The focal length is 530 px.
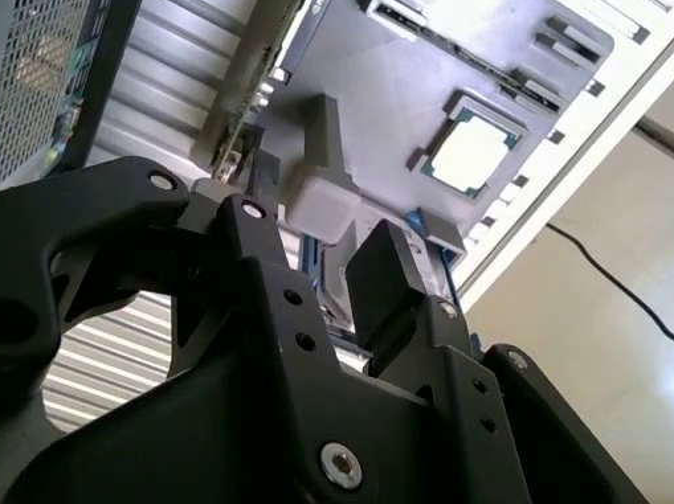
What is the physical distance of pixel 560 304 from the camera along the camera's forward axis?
157.0 centimetres

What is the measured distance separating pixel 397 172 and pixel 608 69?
0.15 meters

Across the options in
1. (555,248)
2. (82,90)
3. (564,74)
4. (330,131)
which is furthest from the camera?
(555,248)

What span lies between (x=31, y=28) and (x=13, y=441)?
207mm

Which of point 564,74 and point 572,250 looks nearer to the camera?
point 564,74

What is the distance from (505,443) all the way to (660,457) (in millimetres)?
2363

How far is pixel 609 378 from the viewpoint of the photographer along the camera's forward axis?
1762 mm

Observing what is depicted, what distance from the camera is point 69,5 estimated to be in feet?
0.77

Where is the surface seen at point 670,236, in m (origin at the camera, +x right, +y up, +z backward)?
(0.883, 0.044, -1.437)

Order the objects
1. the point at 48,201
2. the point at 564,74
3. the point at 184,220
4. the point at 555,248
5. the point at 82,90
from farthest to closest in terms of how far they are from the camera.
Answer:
1. the point at 555,248
2. the point at 564,74
3. the point at 82,90
4. the point at 184,220
5. the point at 48,201

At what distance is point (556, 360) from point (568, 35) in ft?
5.13

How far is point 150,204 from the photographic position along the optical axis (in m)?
0.10

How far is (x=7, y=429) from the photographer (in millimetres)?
61

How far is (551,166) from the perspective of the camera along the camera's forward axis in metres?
0.39

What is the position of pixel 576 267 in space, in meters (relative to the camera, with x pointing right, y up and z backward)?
(0.664, -0.043, -1.498)

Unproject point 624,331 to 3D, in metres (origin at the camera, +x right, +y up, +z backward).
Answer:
(0.870, -0.240, -1.651)

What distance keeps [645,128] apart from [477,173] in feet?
1.09

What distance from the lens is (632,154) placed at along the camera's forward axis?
1284 millimetres

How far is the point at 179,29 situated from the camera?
12.72 inches

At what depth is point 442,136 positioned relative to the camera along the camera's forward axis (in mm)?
357

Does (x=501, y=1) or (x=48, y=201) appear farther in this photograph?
(x=501, y=1)

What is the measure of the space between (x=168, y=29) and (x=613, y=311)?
160.9cm
